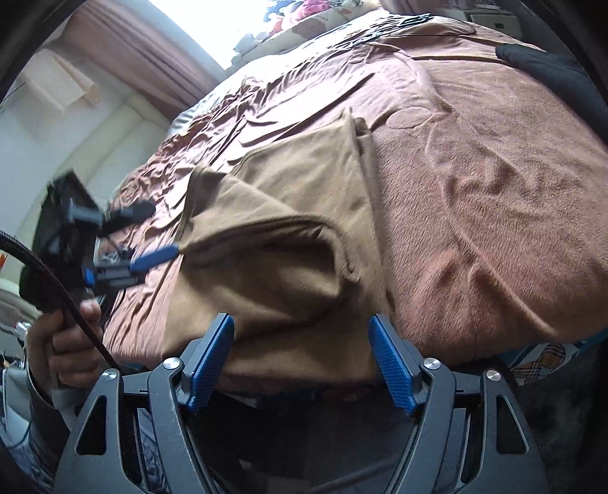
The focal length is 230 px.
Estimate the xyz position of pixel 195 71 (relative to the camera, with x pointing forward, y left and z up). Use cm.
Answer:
(123.3, 79.3, 137.1)

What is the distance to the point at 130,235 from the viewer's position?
2.372 ft

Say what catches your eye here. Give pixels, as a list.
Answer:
- black cable (57,281)

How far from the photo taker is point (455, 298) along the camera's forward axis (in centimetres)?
13.2

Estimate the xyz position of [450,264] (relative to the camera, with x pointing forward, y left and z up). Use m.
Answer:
(0.142, -0.100, -0.005)

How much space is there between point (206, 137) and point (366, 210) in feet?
2.613

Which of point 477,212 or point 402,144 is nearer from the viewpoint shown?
point 477,212

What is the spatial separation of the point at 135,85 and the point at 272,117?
62.64 inches

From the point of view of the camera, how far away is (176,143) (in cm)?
94.2

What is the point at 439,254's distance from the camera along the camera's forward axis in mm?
150

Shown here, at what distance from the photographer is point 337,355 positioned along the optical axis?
0.151 m

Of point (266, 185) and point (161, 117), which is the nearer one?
point (266, 185)

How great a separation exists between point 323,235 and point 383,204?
0.250 ft

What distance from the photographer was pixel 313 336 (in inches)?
6.50

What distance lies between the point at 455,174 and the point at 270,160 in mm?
256

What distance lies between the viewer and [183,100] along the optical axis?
133.6 cm

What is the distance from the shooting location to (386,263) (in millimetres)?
171

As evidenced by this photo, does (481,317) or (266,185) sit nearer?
(481,317)
